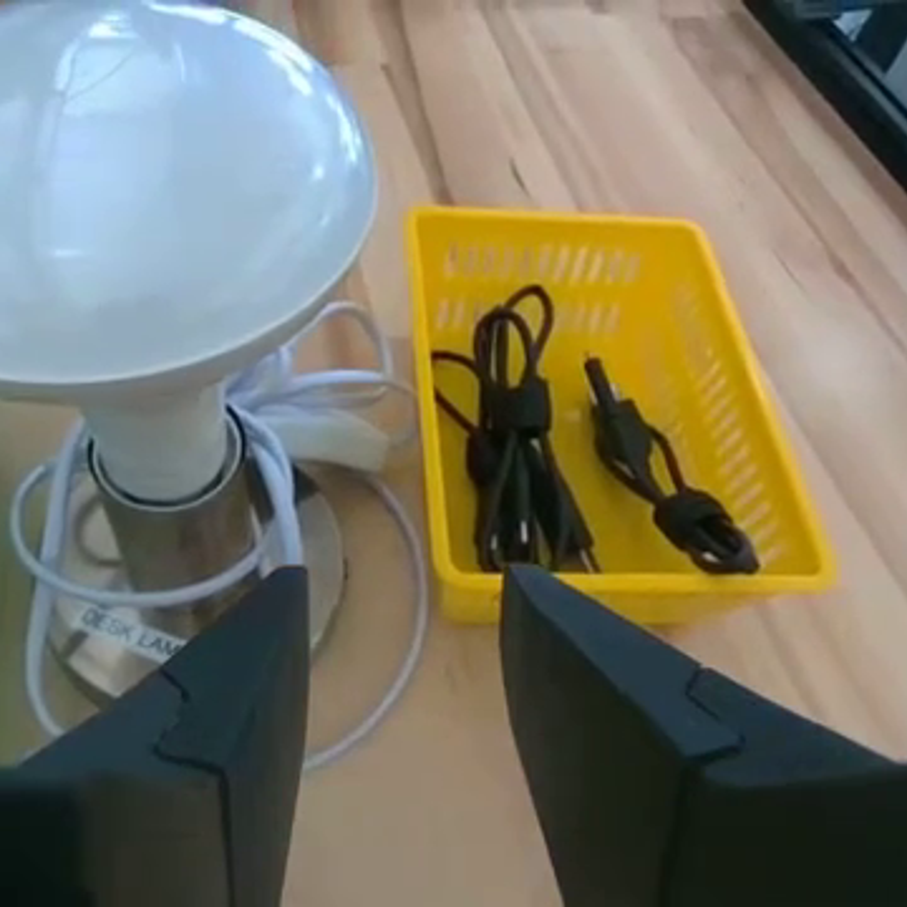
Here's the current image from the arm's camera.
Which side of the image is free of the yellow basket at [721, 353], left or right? left
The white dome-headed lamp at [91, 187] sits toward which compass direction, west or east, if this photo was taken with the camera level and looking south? east
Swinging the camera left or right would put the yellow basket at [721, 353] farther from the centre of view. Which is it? left
